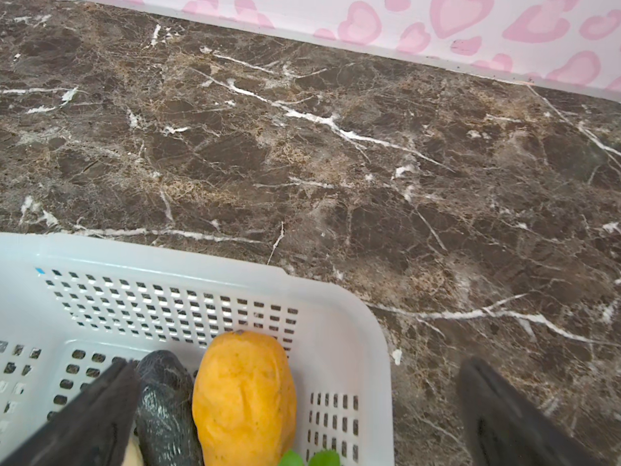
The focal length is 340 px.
Q1. How much lateral travel brings the tool tip in line with the dark cucumber seen at (164,418)? Reply in plain English.
A1. 8.0 centimeters left, approximately.

Q2. how far till the fingertips are even with the dark cucumber seen at (164,418)
Reply in plain English.
A2. 6.8 centimeters more.

Q3. you need to point at the dark cucumber seen at (164,418) - up or down in your camera picture? Reply in plain English.
A3. Direction: down.

